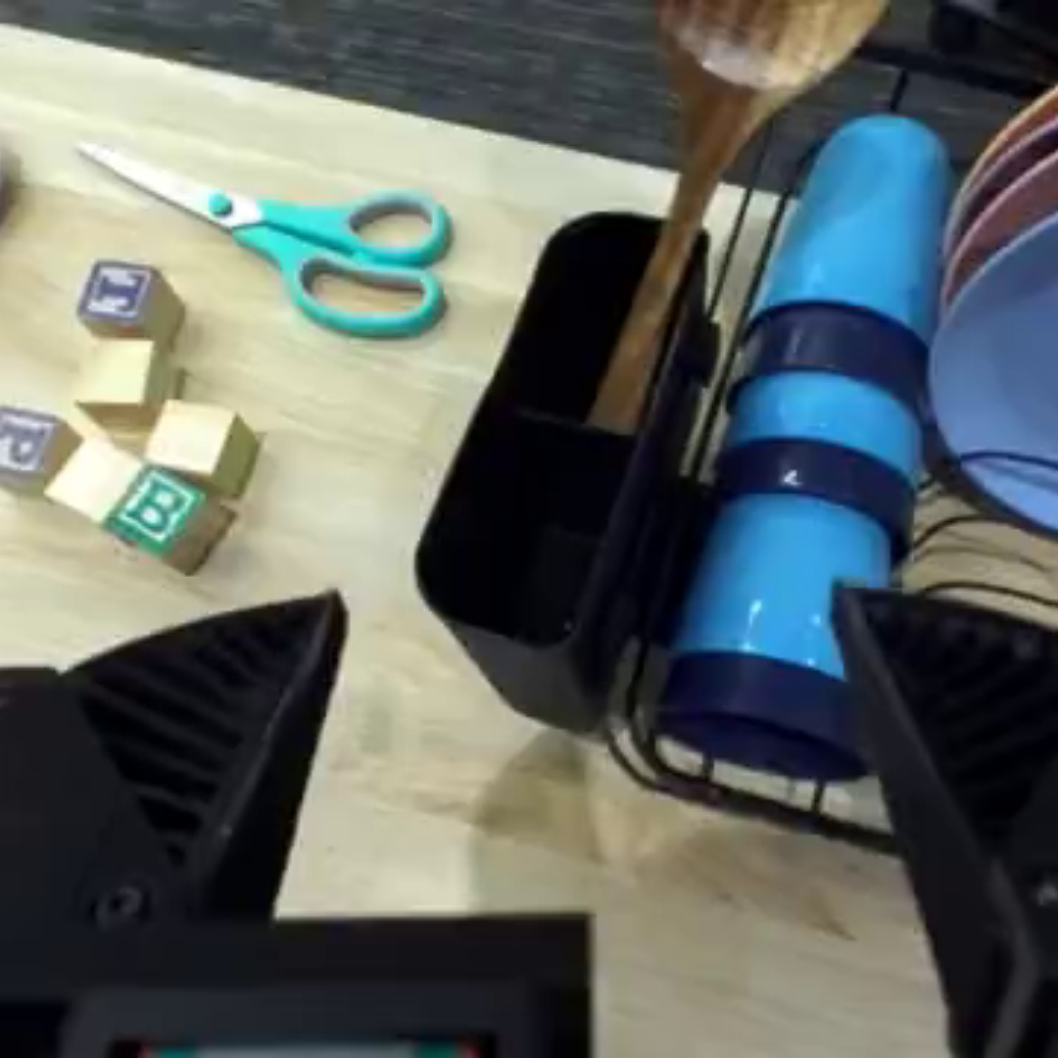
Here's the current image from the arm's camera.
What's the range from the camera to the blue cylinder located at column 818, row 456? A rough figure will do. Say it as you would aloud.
thirty-six centimetres
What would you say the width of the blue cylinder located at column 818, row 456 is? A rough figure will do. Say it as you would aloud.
seven centimetres
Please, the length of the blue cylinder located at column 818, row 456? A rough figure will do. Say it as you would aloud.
twenty-six centimetres
